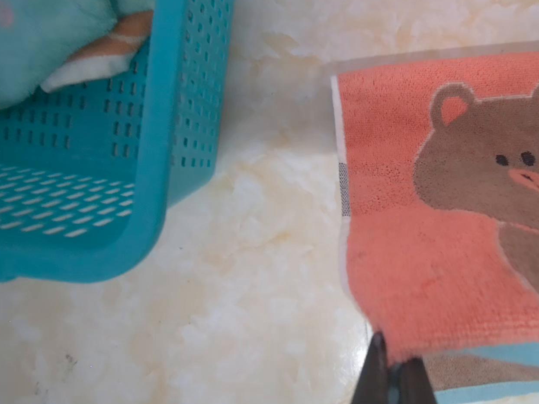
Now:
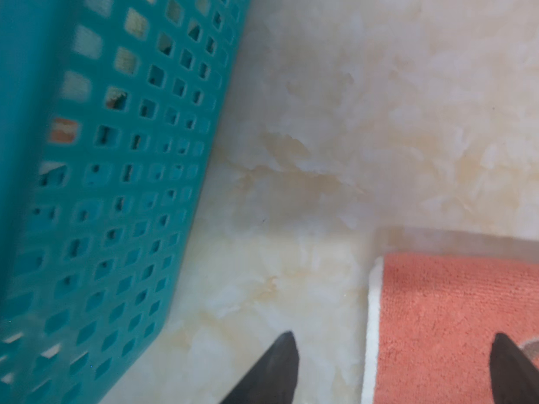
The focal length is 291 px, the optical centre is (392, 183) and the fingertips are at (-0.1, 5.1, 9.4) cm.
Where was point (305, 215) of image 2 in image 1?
[300, 86]
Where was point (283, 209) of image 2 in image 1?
[284, 83]
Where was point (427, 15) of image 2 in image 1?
out of view
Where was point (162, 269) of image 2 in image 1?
[211, 121]
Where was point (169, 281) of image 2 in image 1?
[215, 133]
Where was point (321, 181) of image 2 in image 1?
[308, 61]
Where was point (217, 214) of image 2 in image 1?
[239, 94]
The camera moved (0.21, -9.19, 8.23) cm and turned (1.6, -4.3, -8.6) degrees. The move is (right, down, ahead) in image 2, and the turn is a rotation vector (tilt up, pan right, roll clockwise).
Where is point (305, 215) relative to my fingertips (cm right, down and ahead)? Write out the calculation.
In image 1: (300, 86)
Lens distortion: small, but non-square pixels can throw off triangulation
Depth by eye ≈ 15.6 cm
Right of the camera = (x − centre x) × depth / focal length = (305 − 392) × 15.6 / 291 = -4.7 cm
Down from the camera = (y − centre y) × depth / focal length = (215 − 183) × 15.6 / 291 = 1.7 cm
Offset = (right, down, depth) − fingertips = (-4.7, 1.7, 15.6) − (-0.1, 5.1, 9.4) = (-4.6, -3.4, 6.2) cm
If I closed now, would that point be between the fingertips? no
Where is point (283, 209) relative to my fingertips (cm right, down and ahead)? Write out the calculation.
In image 1: (284, 83)
Lens distortion: small, but non-square pixels can throw off triangulation
Depth by eye ≈ 15.7 cm
Right of the camera = (x − centre x) × depth / focal length = (283 − 392) × 15.7 / 291 = -5.9 cm
Down from the camera = (y − centre y) × depth / focal length = (209 − 183) × 15.7 / 291 = 1.4 cm
Offset = (right, down, depth) − fingertips = (-5.9, 1.4, 15.7) − (-0.1, 5.1, 9.4) = (-5.8, -3.7, 6.3) cm
If I closed now, would that point be between the fingertips? no
